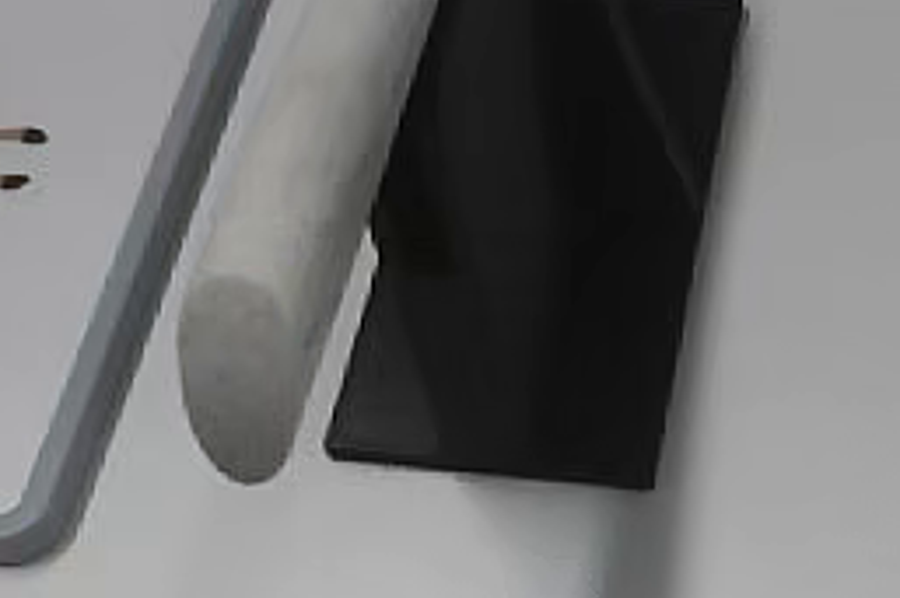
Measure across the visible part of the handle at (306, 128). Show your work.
Actual size ≈ 2.0 cm
Edge pixels: (255, 112), (385, 155)
Apparent size = √((385 − 255)² + (155 − 112)²) = 137 px
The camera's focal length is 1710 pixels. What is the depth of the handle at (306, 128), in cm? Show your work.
Depth = focal length × actual size / apparent size = 1710 × 2.0 / 137 = 25.0 cm
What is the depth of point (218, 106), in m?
0.46
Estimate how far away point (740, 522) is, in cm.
38.0
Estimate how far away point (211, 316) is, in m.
0.24
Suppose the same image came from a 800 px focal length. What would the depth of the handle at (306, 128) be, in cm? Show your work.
Depth = focal length × actual size / apparent size = 800 × 2.0 / 137 = 11.7 cm
